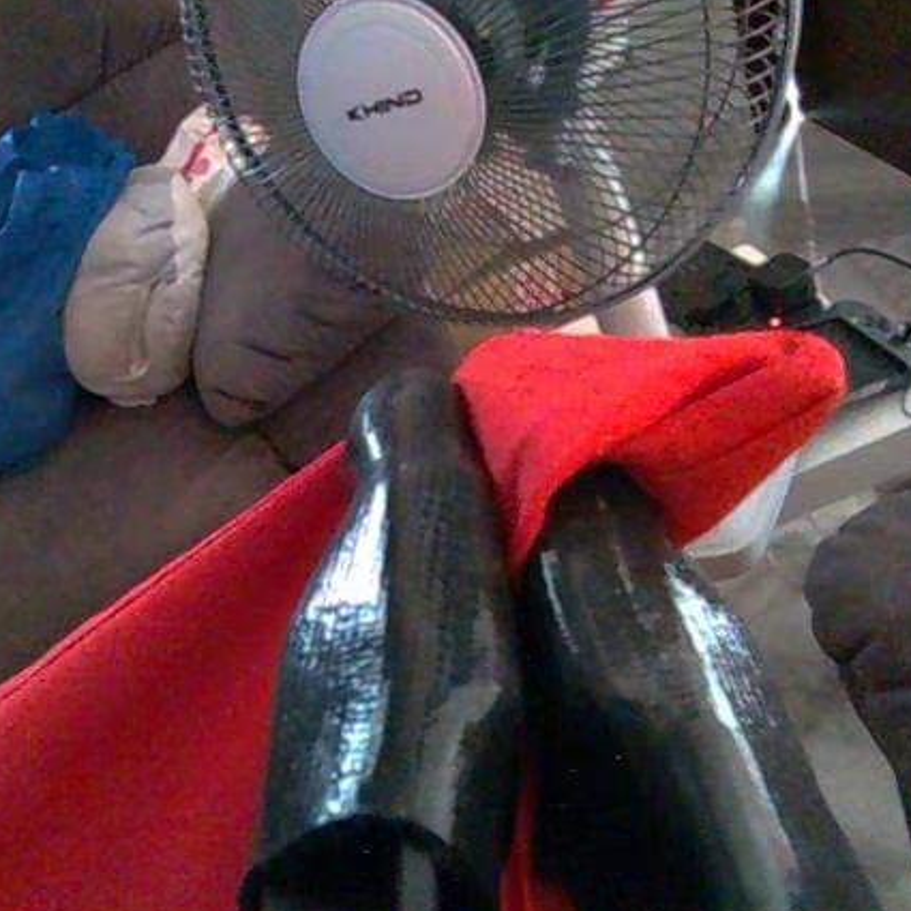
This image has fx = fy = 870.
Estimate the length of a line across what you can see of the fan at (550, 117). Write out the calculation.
Actual span ≈ 34.3 cm
Edge pixels: (217, 117), (781, 117)
Span in pixels = 781 - 217 = 564 px
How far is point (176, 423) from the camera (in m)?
0.962
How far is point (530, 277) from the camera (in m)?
0.539
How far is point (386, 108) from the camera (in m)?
0.433
